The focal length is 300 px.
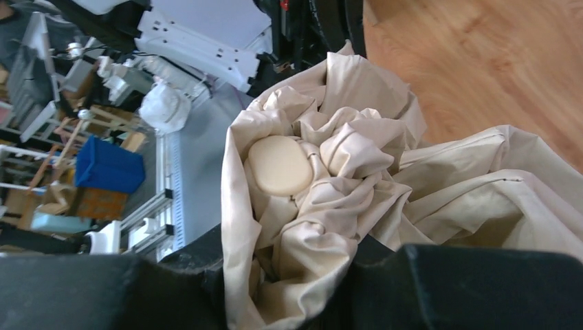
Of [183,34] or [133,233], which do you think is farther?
[133,233]

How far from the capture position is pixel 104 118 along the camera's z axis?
2841 mm

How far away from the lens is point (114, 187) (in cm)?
277.7

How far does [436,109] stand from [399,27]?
0.192 metres

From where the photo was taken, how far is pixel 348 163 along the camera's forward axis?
90 millimetres

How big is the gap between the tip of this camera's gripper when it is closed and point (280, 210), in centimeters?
6.5

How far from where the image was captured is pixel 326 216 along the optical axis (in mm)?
80

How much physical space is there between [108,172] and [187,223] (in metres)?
2.334

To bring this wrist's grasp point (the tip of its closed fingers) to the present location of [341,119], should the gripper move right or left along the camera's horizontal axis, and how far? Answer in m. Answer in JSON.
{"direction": "right", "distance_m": 0.024}

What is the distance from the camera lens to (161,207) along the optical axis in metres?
0.862

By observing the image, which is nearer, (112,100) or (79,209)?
(112,100)

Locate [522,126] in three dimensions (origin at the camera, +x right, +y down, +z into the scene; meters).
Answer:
(0.307, -0.049, 0.383)

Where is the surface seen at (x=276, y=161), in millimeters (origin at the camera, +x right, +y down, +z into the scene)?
(-4, -1, 91)

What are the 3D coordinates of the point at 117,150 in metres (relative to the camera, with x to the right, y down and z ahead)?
(-1.652, -0.120, 2.839)

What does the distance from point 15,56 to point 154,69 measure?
29.3 cm

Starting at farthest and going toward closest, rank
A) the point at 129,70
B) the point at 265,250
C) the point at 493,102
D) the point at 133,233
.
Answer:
1. the point at 129,70
2. the point at 133,233
3. the point at 493,102
4. the point at 265,250

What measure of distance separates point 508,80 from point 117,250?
0.996 metres

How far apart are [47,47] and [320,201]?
2.493ft

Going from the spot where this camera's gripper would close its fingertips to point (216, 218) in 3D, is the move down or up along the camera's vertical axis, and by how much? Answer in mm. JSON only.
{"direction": "down", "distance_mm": 114}

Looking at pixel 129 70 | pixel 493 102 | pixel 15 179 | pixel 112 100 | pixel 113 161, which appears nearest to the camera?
pixel 493 102

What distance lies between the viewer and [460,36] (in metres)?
0.470

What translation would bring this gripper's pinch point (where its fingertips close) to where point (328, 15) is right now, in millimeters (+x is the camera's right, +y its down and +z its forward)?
(36, -127, 67)

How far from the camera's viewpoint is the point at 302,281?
0.249 ft

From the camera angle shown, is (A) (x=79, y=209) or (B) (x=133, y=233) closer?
(B) (x=133, y=233)

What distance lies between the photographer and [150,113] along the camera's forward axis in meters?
0.873

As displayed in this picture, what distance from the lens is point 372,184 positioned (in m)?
0.095

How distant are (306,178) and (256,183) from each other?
0.015 m
